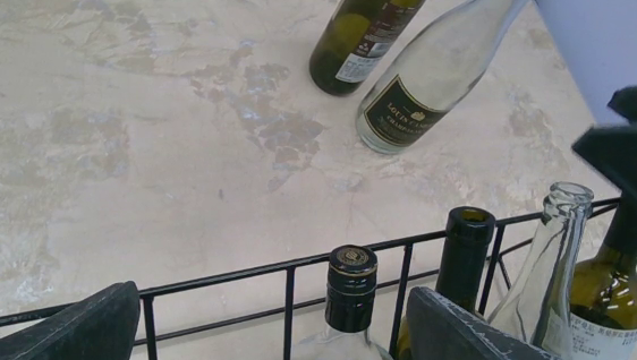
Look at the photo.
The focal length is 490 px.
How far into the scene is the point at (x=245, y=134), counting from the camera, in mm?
557 millimeters
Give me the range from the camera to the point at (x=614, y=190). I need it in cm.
75.8 centimeters
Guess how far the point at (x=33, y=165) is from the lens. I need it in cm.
45.5 centimeters
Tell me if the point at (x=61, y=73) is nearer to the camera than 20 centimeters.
no
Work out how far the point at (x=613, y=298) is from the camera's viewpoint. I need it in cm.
41.6 centimeters
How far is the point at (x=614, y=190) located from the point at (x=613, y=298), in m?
0.404 meters
